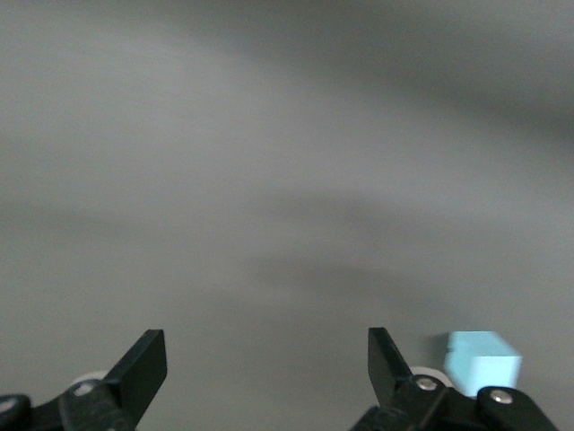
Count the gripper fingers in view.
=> There are two gripper fingers in view.
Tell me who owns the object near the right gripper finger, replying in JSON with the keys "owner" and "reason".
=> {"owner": null, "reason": "The photo doesn't show who owns the object, so I can't tell."}
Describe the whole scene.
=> Two black gripper fingers with metal screws reach in from the bottom of the view, over a plain grey surface with soft shadows. A small light blue cube sits at the lower right, partly hidden behind the right finger. The rest of the surface looks empty.
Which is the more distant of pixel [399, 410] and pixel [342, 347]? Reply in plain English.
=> Comparing how far pixel [399, 410] and pixel [342, 347] are from the camera, the farther is pixel [342, 347].
